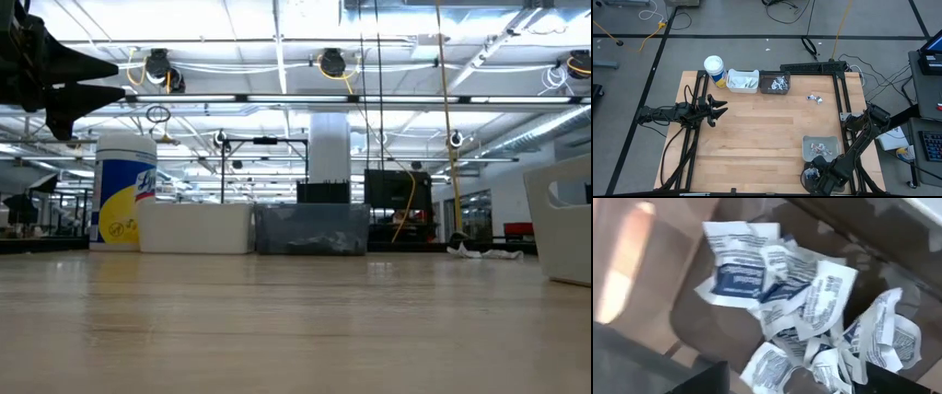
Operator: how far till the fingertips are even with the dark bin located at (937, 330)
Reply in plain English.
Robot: 5.3 centimetres in the pointing direction.
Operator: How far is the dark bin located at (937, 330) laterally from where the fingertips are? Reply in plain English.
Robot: Close to 10.0 centimetres to the right.
